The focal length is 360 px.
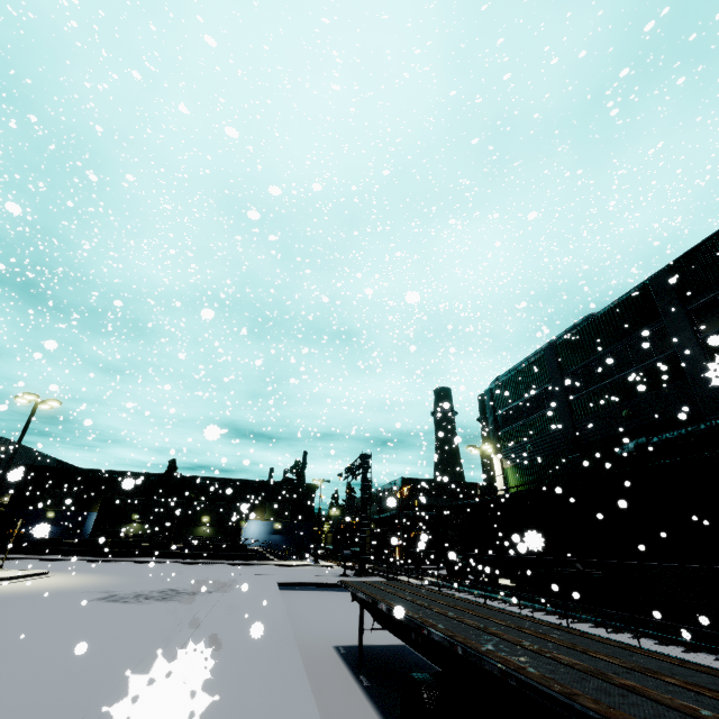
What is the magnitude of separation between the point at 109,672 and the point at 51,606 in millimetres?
9642

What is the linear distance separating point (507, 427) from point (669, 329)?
546 inches

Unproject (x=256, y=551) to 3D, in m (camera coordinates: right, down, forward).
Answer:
(-12.60, 23.48, 44.06)

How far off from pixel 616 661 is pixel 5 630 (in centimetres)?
1441

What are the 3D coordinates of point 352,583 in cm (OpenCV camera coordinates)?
(-21, 634, 1016)

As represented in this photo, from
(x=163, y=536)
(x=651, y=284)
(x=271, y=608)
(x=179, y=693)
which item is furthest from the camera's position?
(x=163, y=536)

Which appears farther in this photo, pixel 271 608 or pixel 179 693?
pixel 271 608

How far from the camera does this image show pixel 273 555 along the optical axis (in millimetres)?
49844

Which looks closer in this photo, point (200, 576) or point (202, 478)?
point (200, 576)

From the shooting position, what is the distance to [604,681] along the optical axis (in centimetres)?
313

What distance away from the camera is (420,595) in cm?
811

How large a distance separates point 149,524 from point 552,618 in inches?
1832

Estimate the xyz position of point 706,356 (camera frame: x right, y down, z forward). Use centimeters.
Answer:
(1511, -12, 1567)

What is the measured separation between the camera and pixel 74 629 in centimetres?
1018

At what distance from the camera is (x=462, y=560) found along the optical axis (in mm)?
23328

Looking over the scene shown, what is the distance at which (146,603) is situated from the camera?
574 inches

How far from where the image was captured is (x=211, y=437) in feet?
7.14

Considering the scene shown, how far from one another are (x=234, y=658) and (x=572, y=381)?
915 inches

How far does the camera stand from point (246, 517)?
5403 centimetres

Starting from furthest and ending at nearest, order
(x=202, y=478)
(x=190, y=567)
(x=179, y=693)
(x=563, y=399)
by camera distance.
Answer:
(x=202, y=478) > (x=190, y=567) > (x=563, y=399) > (x=179, y=693)

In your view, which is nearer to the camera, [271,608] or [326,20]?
[326,20]

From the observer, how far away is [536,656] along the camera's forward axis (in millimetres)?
3807

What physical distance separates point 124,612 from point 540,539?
16181 mm
